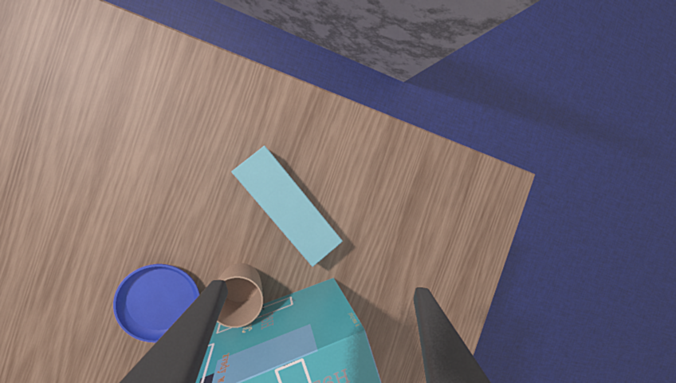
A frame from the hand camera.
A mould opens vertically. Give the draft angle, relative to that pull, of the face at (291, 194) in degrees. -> 90°
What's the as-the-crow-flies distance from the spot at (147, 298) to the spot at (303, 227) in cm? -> 17.0 cm
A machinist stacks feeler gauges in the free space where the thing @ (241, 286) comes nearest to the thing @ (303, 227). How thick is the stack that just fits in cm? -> 4.7 cm
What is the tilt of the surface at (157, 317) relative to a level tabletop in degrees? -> 0°
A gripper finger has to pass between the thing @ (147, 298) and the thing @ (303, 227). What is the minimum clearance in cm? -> 9.8 cm
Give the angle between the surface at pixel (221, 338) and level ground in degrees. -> 90°
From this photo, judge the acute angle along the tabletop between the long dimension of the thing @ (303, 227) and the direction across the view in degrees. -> 51°
